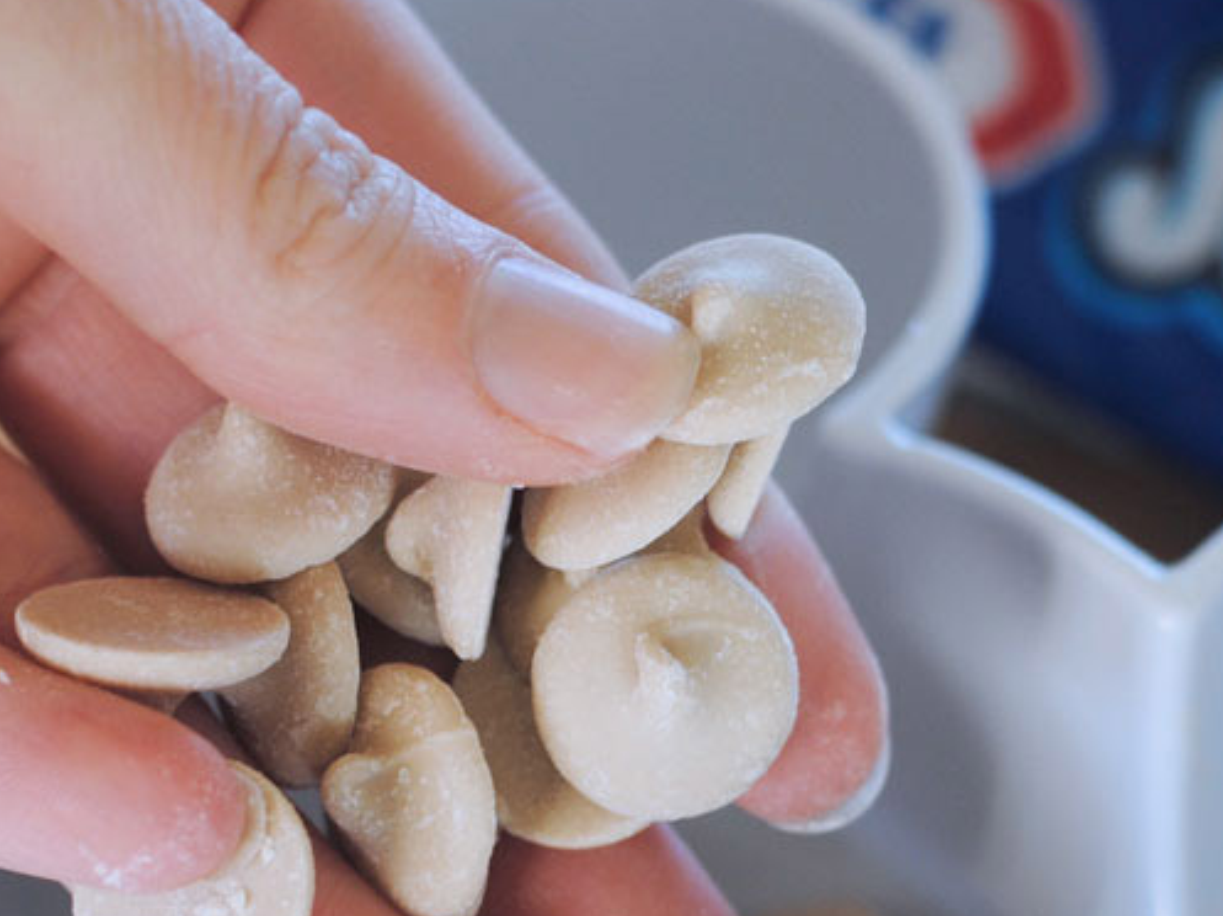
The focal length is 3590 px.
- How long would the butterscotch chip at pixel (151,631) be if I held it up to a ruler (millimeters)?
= 19
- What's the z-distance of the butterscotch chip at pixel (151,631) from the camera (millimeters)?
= 251
